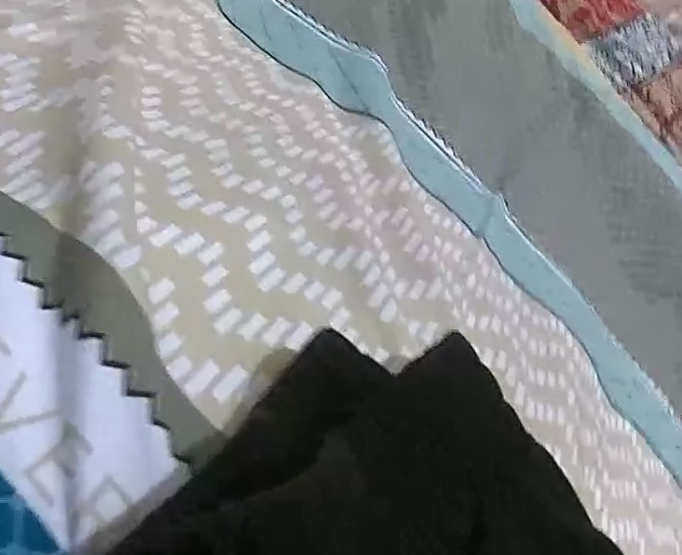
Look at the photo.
The camera's distance to pixel column 499, row 141 is greater than its distance to pixel column 593, row 409 by 169 mm.
The camera's distance to pixel column 611, row 333 is greater than its distance to pixel column 113, row 22 by 193 mm.
The camera's distance to pixel column 416, row 47 is greater than its distance to pixel column 246, row 419 by 360 mm.
Looking through the camera, pixel column 224, row 24 is about 389 mm away.
distance from pixel column 246, row 419 to pixel column 593, row 409 is roughly 260 mm
